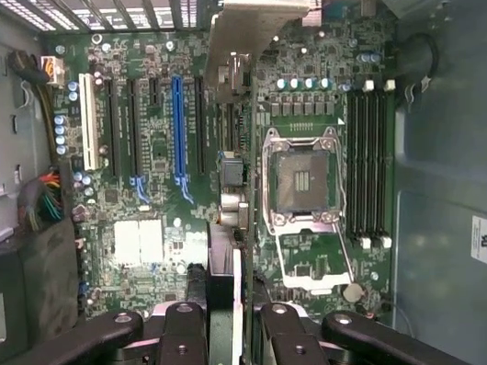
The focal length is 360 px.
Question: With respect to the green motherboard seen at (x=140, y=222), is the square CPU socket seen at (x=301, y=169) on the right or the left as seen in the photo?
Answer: right

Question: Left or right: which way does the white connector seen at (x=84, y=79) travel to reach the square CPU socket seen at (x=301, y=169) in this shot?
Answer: right

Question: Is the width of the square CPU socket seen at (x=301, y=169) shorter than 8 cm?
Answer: yes

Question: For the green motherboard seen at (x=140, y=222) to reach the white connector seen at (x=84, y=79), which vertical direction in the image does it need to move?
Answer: up

